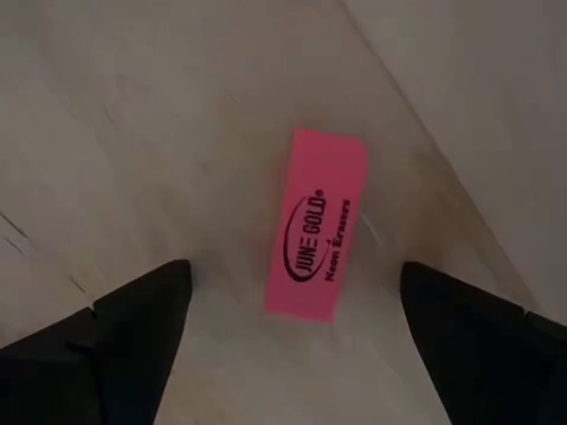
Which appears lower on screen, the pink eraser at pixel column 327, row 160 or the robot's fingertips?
The robot's fingertips

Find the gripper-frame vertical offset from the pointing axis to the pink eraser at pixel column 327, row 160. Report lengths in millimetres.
Up: 34 mm

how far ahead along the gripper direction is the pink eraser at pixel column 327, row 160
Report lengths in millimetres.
~6 mm

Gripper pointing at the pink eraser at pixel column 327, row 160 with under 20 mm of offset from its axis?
No

